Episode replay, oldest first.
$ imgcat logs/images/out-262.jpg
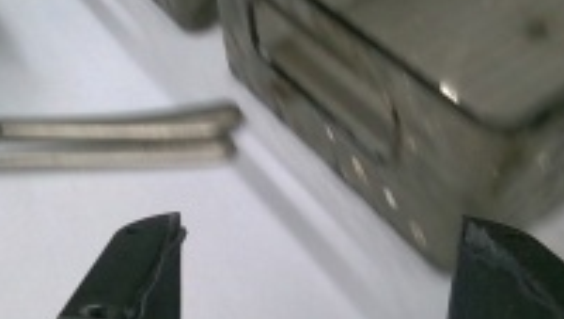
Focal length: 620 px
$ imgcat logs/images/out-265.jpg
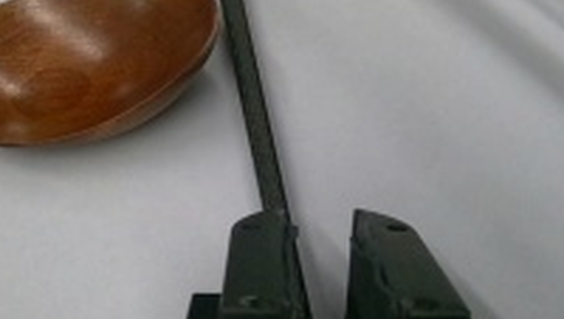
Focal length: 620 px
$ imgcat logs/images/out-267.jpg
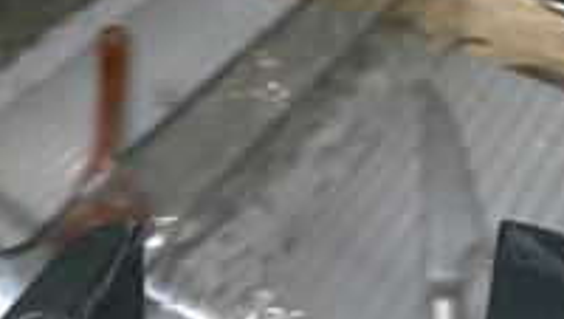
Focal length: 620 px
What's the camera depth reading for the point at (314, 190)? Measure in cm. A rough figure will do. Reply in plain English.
The depth of the point at (314, 190) is 26 centimeters.
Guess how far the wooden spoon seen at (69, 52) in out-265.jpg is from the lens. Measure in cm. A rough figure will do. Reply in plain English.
The wooden spoon seen at (69, 52) in out-265.jpg is at a depth of 13 centimeters.
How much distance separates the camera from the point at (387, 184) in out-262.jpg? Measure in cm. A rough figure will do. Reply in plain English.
The depth of the point at (387, 184) in out-262.jpg is 22 centimeters.
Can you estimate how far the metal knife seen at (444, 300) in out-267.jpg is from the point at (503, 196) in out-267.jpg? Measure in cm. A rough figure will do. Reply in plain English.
The distance from the point at (503, 196) in out-267.jpg to the metal knife seen at (444, 300) in out-267.jpg is 6 centimeters.
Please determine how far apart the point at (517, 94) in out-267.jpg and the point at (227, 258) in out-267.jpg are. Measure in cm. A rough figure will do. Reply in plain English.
The Euclidean distance from the point at (517, 94) in out-267.jpg to the point at (227, 258) in out-267.jpg measures 18 centimeters.
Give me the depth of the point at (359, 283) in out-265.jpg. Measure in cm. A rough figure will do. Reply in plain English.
The photo places the point at (359, 283) in out-265.jpg at a depth of 8 centimeters.
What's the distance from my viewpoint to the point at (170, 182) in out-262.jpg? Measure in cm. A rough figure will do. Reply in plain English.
Measured from the camera, the point at (170, 182) in out-262.jpg is 25 centimeters away.
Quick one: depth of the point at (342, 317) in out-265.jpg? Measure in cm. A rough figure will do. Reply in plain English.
Seen from the camera, the point at (342, 317) in out-265.jpg lies at a depth of 9 centimeters.
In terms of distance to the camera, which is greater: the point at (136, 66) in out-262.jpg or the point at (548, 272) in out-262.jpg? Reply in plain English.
Between the point at (136, 66) in out-262.jpg and the point at (548, 272) in out-262.jpg, the one lying at greater depth is the point at (136, 66) in out-262.jpg.
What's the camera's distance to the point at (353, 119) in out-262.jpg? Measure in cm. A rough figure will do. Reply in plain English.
The distance from the camera to the point at (353, 119) in out-262.jpg is 21 centimeters.
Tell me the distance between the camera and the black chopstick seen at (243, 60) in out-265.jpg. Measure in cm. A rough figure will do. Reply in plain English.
The black chopstick seen at (243, 60) in out-265.jpg has a depth from the camera of 14 centimeters.
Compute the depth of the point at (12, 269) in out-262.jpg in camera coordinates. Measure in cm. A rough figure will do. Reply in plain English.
The point at (12, 269) in out-262.jpg has a depth from the camera of 23 centimeters.
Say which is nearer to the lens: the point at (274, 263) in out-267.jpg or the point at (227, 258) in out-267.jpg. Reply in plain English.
Between the point at (274, 263) in out-267.jpg and the point at (227, 258) in out-267.jpg, the one that comes first in depth is the point at (227, 258) in out-267.jpg.
